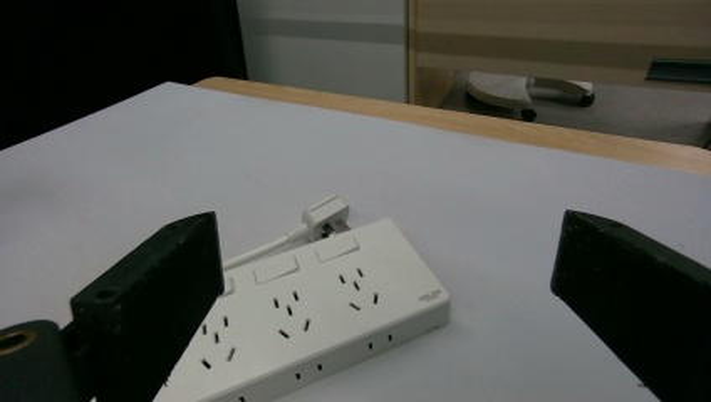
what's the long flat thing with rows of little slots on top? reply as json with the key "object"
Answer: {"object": "power strip"}
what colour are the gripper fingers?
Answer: the gripper fingers are black.
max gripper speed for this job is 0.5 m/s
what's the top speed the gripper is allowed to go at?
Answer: 0.5 m/s
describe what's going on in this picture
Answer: a white power strip lies on a pale tabletop between two dark gripper fingers, with its plug resting just behind it. in the background there's a wooden panel, part of a chair base with casters on the floor, and a very dark area at the top left.
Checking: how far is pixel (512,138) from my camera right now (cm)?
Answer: The distance from the camera to pixel (512,138) is 43.1 cm.
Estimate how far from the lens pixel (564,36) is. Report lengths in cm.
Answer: Pixel (564,36) has a depth from the camera of 121.3 cm.
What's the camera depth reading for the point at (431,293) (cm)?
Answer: The point at (431,293) appears at a camera distance of 22.0 cm.
